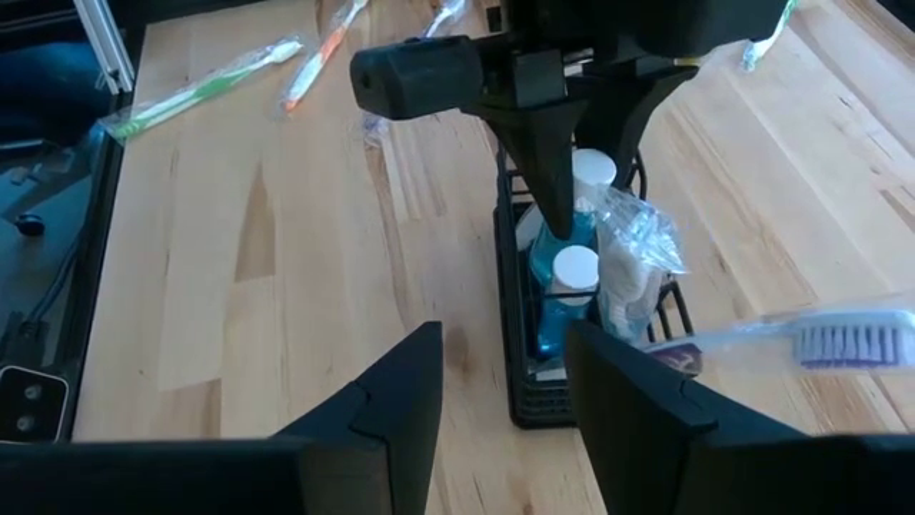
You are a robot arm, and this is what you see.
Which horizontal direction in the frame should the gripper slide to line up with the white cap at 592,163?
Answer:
right
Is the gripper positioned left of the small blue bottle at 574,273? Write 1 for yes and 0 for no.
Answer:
1
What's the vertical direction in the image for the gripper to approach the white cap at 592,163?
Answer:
up
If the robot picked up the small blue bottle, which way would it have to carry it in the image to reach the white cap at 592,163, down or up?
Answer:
up
